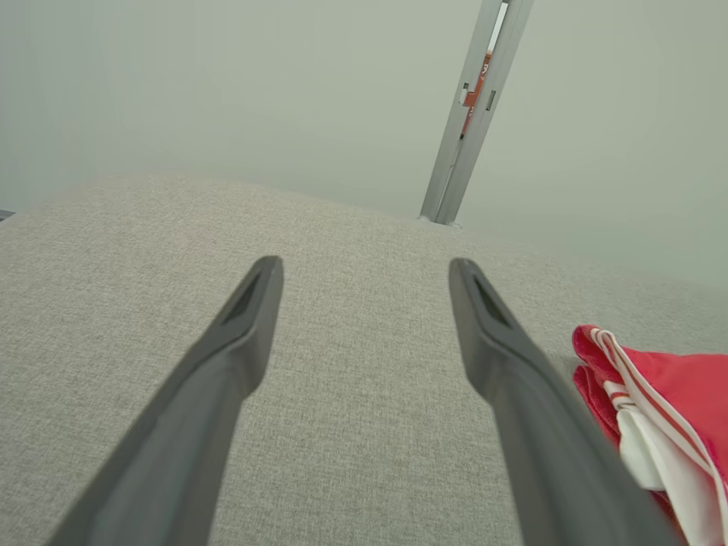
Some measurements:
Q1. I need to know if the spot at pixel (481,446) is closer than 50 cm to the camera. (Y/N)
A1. Y

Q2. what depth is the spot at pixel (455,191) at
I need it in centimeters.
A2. 80.8

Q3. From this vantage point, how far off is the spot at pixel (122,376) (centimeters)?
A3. 23.1

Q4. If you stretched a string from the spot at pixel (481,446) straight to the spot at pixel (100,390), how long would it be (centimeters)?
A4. 21.2

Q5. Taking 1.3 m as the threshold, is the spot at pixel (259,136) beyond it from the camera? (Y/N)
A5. N

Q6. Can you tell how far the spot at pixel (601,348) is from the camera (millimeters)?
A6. 279

